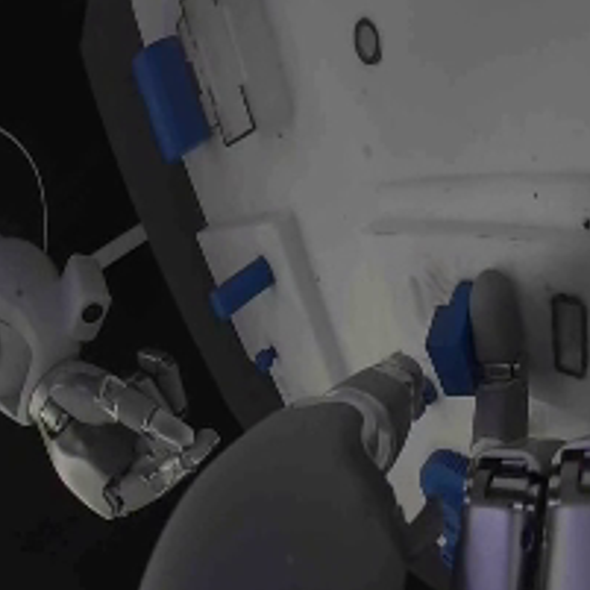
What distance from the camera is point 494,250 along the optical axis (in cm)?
10.9

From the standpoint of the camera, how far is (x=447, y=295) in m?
0.134

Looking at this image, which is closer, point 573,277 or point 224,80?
point 573,277

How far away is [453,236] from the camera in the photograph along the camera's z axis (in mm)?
122

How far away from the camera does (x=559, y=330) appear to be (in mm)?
97

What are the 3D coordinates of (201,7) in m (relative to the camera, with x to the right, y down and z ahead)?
(-0.049, -0.106, 0.176)

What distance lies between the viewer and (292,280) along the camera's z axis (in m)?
0.226

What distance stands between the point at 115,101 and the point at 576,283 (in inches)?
21.77

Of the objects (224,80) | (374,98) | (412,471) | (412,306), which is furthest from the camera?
(412,471)

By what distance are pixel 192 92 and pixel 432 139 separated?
182 mm

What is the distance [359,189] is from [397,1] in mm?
69

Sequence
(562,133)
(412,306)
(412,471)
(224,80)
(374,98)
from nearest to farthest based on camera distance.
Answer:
(562,133) < (374,98) < (412,306) < (224,80) < (412,471)

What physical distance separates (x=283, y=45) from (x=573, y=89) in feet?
0.422

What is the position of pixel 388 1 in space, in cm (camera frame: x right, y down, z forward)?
(2.2, -7.1, 10.9)

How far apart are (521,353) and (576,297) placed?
24 millimetres

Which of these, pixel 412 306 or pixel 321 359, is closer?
pixel 412 306

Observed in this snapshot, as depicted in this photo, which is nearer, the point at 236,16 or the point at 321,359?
the point at 236,16

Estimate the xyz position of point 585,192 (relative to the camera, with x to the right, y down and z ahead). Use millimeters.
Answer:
(72, -25, 85)

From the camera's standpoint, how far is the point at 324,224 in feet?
0.651

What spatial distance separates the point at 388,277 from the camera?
15.7cm

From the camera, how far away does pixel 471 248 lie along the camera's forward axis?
0.382 feet

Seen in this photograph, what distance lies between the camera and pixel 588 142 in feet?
0.240

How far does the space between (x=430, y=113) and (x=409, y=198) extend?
35mm
